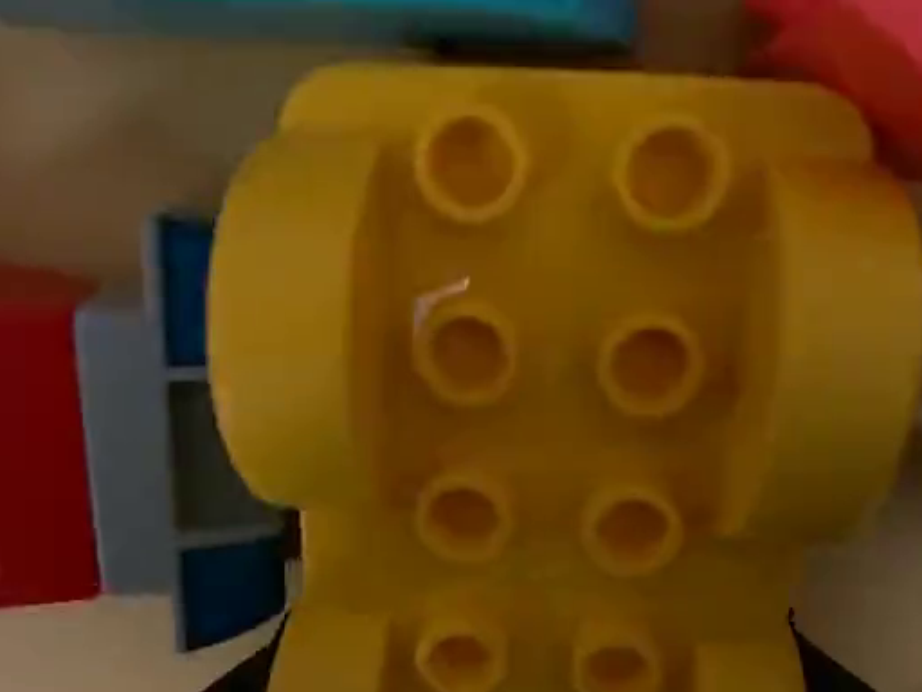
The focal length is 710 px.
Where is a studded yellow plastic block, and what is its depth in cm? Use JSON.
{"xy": [551, 422], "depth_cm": 6.7}
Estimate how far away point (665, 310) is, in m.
0.06
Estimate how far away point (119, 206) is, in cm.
8.4
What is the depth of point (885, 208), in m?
0.06
